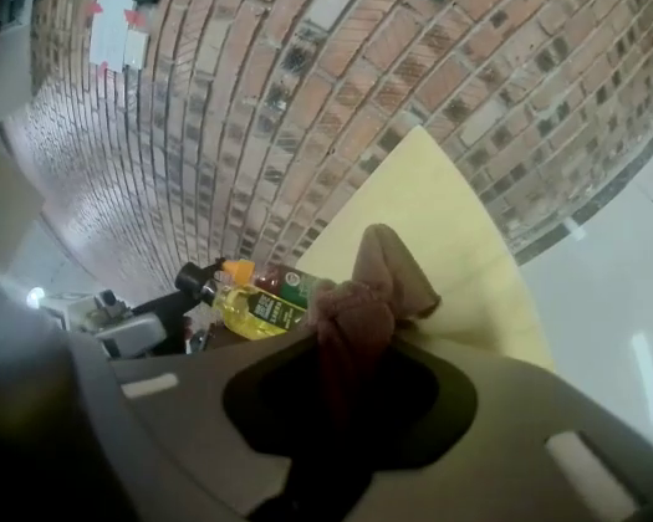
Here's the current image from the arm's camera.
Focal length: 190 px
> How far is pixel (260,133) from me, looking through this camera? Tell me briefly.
From the viewpoint of this photo, pixel (260,133) is 14.0 inches away.
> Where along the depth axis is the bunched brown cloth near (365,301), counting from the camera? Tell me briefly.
The estimated depth of the bunched brown cloth near (365,301) from the camera is 3.6 inches.
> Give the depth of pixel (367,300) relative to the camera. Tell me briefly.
The distance from the camera to pixel (367,300) is 3.6 inches.
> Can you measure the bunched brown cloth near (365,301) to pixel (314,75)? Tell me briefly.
The distance separating the bunched brown cloth near (365,301) and pixel (314,75) is roughly 15.2 inches.
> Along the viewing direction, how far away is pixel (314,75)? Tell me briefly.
From where the picture was taken, pixel (314,75) is about 9.6 inches away.
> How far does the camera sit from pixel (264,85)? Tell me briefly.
The camera is separated from pixel (264,85) by 10.5 inches.
